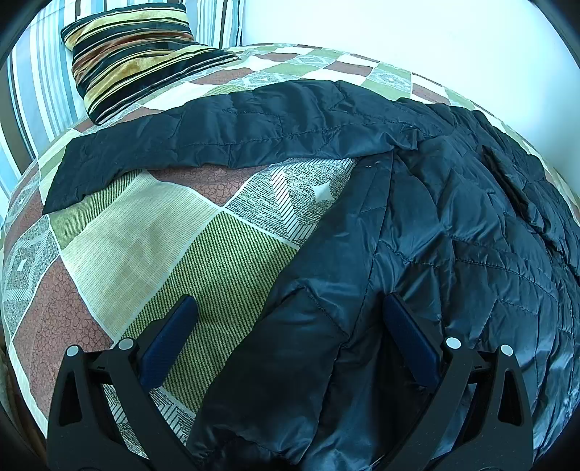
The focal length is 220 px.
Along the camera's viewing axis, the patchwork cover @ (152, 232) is 11.0 centimetres out.
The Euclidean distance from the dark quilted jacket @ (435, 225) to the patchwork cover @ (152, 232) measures 15.7 centimetres.
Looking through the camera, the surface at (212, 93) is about 23.7 centimetres away.
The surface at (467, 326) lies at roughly 7.1 centimetres from the camera.
